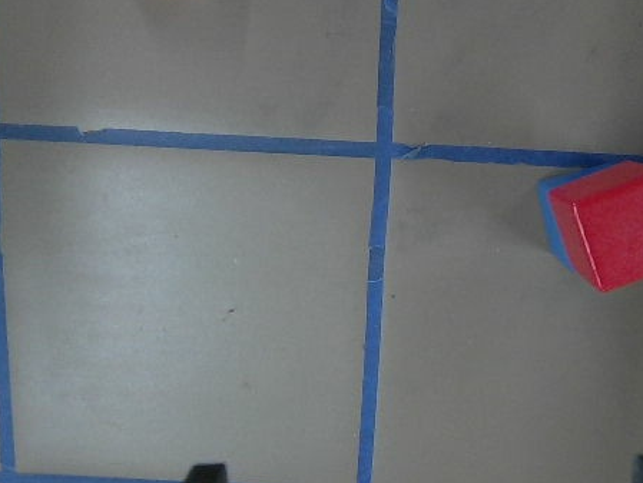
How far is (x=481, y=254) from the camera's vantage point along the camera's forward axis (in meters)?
0.420

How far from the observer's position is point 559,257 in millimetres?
396

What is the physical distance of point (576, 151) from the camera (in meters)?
0.402

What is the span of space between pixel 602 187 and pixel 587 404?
0.577ft

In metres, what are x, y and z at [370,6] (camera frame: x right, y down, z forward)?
(0.029, -0.140, 0.396)

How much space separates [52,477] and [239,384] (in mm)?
149

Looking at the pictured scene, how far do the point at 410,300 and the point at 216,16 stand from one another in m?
0.212

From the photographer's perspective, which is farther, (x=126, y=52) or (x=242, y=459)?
(x=242, y=459)

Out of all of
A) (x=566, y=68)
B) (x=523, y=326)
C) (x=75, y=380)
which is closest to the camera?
(x=566, y=68)

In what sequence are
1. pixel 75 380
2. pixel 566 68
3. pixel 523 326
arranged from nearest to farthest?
pixel 566 68
pixel 523 326
pixel 75 380

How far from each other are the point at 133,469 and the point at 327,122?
0.271 m

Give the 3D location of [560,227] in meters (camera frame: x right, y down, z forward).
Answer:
(0.133, -0.008, 0.362)

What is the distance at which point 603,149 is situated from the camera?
0.400 meters

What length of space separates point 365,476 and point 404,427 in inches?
1.75

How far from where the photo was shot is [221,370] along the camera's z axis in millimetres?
450

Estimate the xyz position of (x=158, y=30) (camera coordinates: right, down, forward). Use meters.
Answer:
(-0.098, -0.127, 0.410)

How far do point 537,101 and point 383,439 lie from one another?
24.3 cm

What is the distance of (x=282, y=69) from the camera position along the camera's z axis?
40.8 cm

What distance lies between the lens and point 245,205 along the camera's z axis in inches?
16.79

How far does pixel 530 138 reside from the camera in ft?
1.320

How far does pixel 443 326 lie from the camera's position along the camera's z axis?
1.415 feet

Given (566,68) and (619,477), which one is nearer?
(566,68)

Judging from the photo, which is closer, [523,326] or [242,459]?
[523,326]
